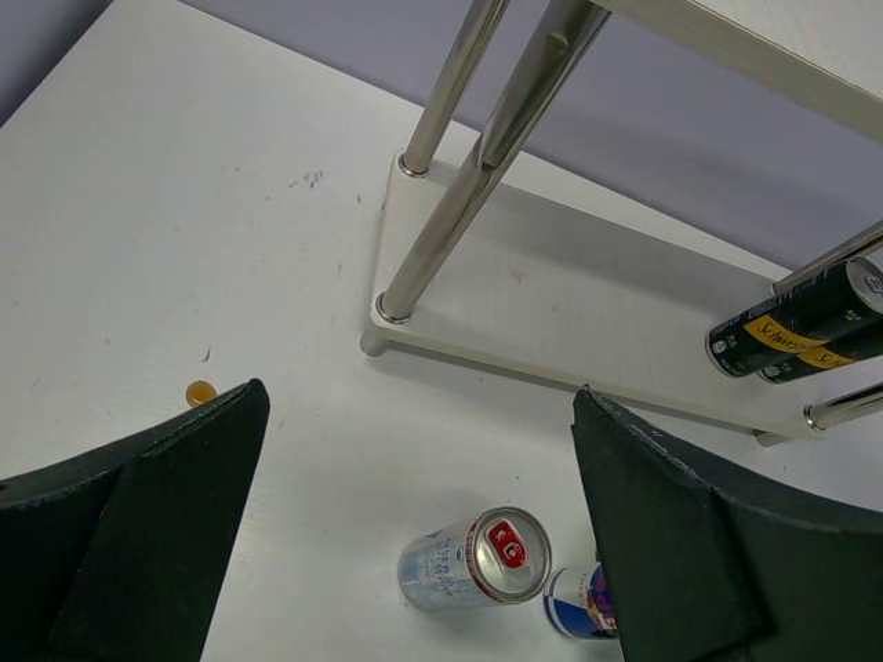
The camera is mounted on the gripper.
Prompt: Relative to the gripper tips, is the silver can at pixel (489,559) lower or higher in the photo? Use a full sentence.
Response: In the photo, the silver can at pixel (489,559) appears lower than the gripper tips.

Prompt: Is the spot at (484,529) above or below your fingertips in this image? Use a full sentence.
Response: In the image, the spot at (484,529) is below the fingertips.

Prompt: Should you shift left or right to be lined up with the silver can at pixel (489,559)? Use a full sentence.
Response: Aligning the TCP with the silver can at pixel (489,559) requires a shift to the right.

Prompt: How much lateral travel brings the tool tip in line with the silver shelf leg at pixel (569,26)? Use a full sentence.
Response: I need to move sideways to line up with the silver shelf leg at pixel (569,26), and the move is 2.2 inches to the right.

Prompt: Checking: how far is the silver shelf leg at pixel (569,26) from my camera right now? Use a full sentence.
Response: The range from the camera to the silver shelf leg at pixel (569,26) is 8.6 inches.

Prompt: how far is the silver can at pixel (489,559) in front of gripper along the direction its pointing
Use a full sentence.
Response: The fingertips would draw even with the silver can at pixel (489,559) after a forward move of 0.5 inches.

